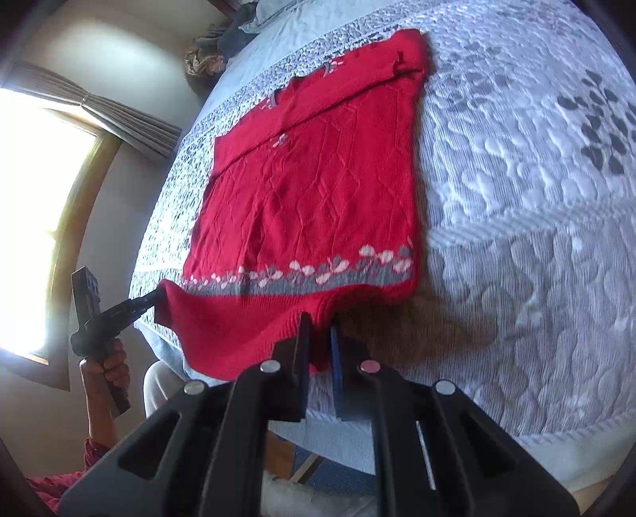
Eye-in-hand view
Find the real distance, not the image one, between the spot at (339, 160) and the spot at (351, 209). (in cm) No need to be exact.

7 centimeters

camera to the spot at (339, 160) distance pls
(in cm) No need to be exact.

25 centimeters

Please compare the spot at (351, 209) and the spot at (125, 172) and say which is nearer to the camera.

the spot at (351, 209)

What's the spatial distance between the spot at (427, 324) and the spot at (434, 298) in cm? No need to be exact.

2 centimeters

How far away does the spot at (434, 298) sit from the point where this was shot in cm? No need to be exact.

15 centimeters

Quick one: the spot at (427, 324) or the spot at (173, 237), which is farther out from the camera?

the spot at (173, 237)

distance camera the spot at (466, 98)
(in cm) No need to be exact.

17 centimeters

